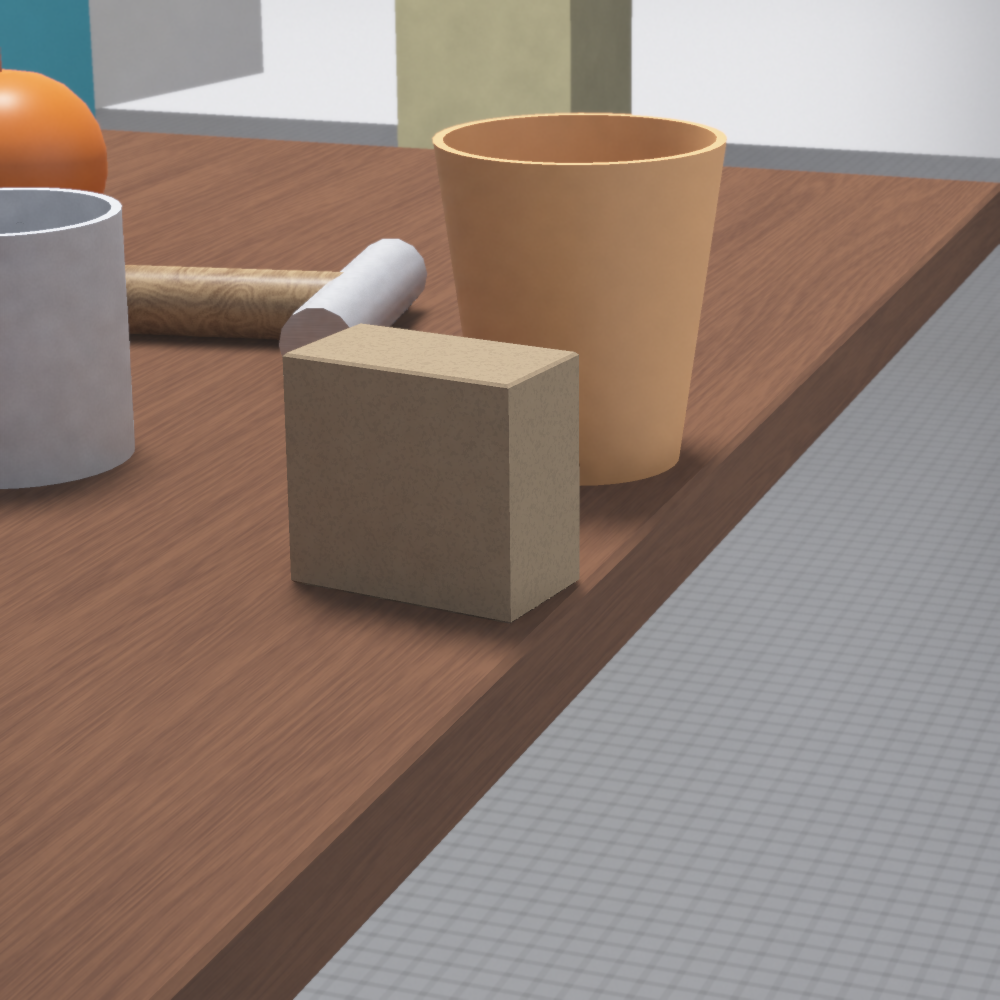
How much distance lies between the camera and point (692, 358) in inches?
30.46

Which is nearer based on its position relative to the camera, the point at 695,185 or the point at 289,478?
the point at 289,478

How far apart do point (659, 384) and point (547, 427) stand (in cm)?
11.0

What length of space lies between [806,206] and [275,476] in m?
0.443

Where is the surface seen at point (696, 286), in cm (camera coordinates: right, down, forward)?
(5.8, -6.3, 75.9)

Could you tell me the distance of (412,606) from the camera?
2.190ft

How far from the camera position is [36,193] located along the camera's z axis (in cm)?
81.0

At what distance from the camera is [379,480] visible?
2.171 feet

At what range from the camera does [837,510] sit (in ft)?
10.014

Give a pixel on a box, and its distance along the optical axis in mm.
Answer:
(433, 469), 652 mm

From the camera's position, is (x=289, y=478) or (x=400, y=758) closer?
(x=400, y=758)

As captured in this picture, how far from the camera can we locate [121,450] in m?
0.789

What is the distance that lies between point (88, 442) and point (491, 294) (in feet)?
0.429

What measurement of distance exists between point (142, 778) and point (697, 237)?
0.266 m

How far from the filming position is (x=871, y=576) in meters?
2.832

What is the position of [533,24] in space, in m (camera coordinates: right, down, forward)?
(0.040, -0.568, 3.088)

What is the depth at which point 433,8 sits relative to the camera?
3.128 m

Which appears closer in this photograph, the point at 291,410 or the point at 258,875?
the point at 258,875

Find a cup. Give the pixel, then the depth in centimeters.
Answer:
(590, 262), 73.4 centimeters
